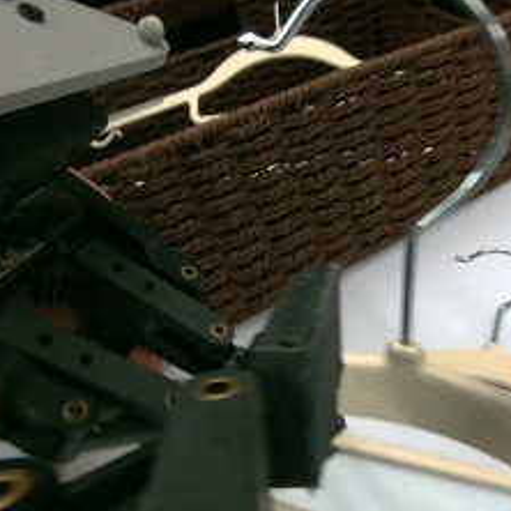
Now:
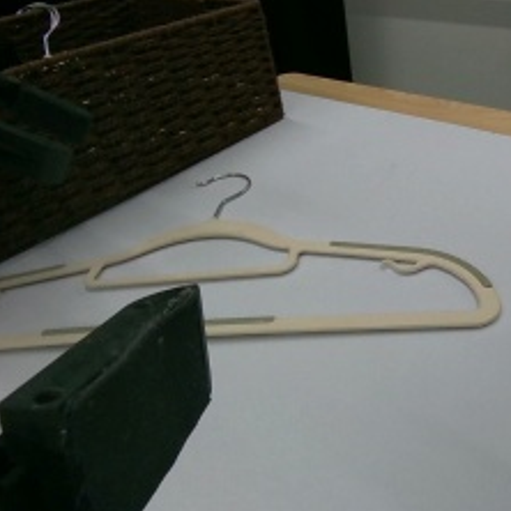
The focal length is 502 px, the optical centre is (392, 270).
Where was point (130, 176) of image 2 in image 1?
[372, 235]
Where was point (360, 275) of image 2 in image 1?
out of view
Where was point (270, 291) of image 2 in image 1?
out of view
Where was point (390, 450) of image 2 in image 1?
out of view
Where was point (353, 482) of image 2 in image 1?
out of view
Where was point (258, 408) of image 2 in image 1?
out of view
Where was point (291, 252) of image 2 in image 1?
out of view
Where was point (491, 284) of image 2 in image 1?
out of view
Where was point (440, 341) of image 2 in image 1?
out of view
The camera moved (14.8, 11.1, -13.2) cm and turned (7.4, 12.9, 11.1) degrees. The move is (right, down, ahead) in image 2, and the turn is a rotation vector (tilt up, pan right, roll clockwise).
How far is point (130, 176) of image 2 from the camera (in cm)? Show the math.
In image 1: (372, 235)
Lens distortion: small
Without the rotation = (372, 235) rotated by (-7.4, -12.9, -11.1) degrees = (256, 316)
Disparity in y = 316 - 176 = 140 px
Pixels from centre = 316 - 270 = 46 px
Depth = (focal length · move down - pixels from centre · move ahead) / disparity = (502 · 11.1 - 46 · (-13.2)) / 140 = (5572.2 - (-607.2)) / 140 = 6179.4 / 140 = 44.1 cm
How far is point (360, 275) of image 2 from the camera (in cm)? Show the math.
In image 1: out of view, so can't triangulate
Estimated depth ≈ 33.2 cm
